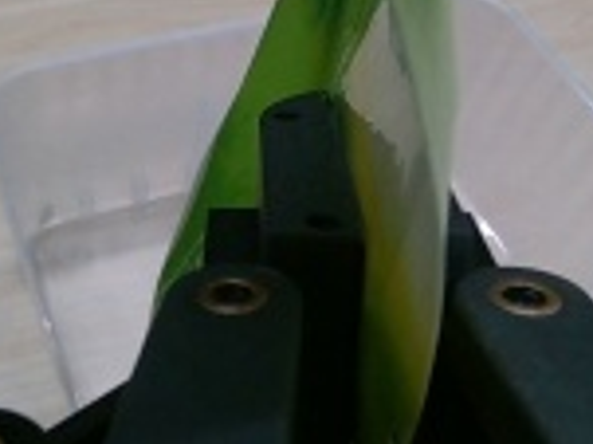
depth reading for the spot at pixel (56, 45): 44.1 centimeters
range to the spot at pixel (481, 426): 7.6 centimeters
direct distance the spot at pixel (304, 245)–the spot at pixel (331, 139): 2.1 centimeters
